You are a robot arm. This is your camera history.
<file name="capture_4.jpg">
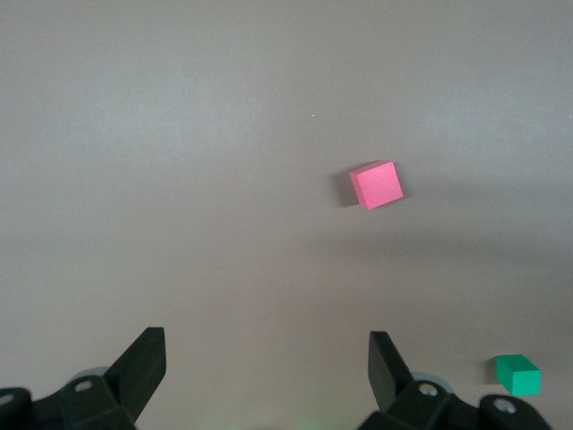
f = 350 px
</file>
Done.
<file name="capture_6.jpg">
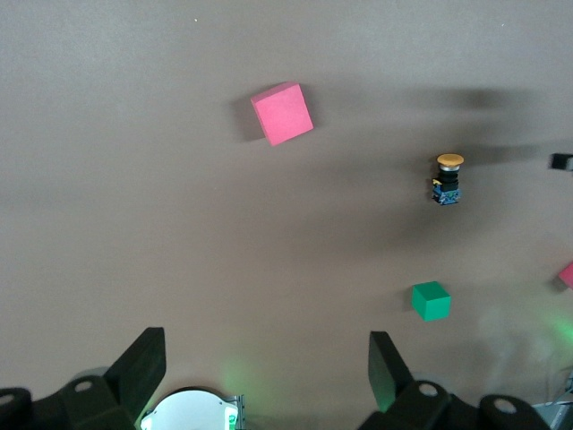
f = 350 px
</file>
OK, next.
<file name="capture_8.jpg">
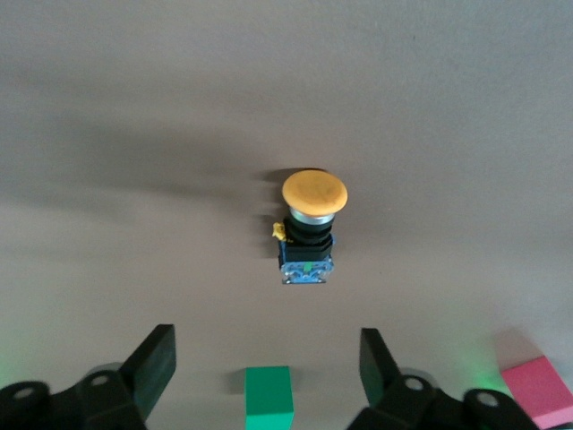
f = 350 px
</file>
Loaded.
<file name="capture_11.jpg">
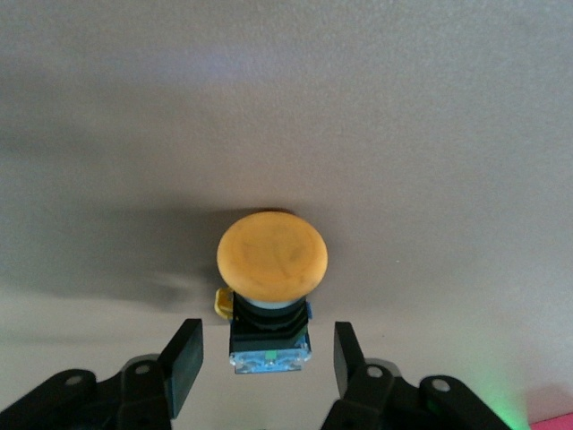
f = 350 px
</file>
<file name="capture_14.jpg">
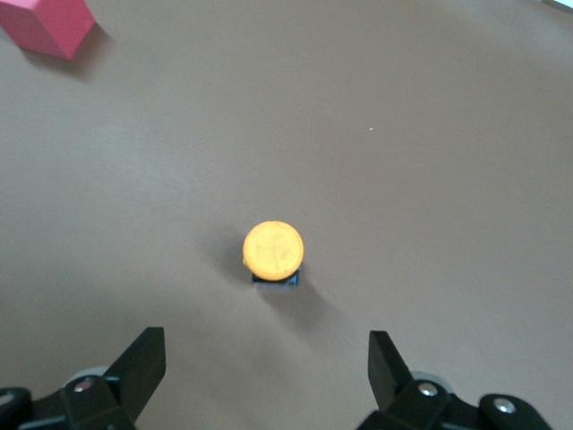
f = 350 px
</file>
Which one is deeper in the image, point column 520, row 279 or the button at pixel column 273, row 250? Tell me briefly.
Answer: Point column 520, row 279, it's more distant.
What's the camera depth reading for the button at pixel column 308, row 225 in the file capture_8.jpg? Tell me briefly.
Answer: Around 0.210 m.
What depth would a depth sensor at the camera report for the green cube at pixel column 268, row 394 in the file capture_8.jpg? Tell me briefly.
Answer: I'd say 0.359 m.
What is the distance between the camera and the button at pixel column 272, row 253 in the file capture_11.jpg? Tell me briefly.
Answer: Roughly 0.116 m from the viewpoint.
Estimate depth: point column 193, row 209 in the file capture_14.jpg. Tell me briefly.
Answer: I'd estimate 0.305 m.
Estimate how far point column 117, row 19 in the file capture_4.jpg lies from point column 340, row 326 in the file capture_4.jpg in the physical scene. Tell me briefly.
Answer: Around 0.644 m, point to point.
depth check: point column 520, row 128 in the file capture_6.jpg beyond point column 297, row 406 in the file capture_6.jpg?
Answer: no
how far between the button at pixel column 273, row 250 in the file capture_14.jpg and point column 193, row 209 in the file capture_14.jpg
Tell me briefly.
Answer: Straight line: 0.121 m.
